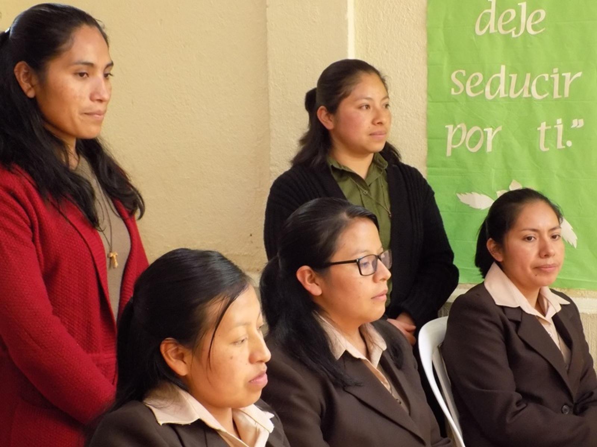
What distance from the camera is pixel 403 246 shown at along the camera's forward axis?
288 centimetres

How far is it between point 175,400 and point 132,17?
2533mm

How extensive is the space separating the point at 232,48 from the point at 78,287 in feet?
6.26

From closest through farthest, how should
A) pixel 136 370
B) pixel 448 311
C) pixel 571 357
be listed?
pixel 136 370 < pixel 571 357 < pixel 448 311

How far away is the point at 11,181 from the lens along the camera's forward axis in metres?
1.83

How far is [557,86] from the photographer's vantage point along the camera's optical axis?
310 centimetres

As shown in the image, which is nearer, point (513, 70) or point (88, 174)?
point (88, 174)

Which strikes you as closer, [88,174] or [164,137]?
[88,174]

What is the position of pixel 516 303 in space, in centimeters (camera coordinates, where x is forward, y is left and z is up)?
(268, -72, -26)

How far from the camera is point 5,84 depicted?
1936 millimetres

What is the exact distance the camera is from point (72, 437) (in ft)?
6.07

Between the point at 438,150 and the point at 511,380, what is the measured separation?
108 centimetres

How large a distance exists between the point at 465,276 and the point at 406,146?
0.58 metres

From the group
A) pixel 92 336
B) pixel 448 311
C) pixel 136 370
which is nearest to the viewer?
pixel 136 370

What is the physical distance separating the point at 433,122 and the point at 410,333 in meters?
0.92

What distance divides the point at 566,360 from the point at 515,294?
29 centimetres

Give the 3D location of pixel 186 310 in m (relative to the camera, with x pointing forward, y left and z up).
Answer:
(1.58, 0.22, -0.17)

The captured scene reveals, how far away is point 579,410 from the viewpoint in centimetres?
267

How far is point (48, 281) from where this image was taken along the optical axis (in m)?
1.86

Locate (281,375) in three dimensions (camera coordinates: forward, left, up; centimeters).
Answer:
(205, 4, -38)

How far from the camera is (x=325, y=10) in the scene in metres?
3.28

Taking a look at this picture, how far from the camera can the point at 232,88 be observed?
11.7 ft

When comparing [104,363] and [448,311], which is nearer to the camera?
[104,363]
